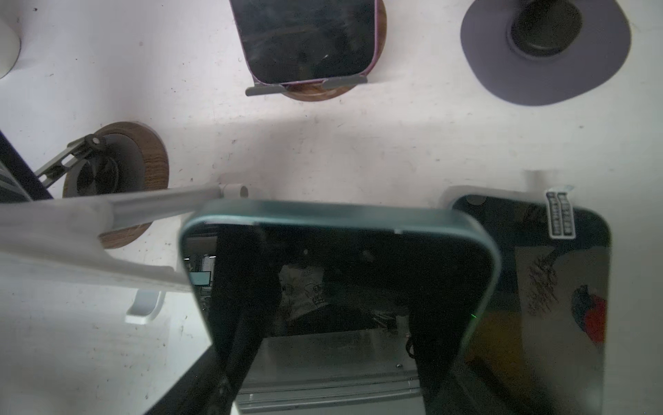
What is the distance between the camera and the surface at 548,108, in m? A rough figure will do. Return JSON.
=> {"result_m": 0.13}
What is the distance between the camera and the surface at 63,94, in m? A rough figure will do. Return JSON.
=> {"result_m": 0.21}
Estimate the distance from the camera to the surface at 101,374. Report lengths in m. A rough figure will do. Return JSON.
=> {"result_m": 0.16}
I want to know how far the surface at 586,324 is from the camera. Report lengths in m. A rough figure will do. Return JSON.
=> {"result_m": 0.11}
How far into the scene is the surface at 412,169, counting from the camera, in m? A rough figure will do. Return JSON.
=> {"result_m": 0.14}
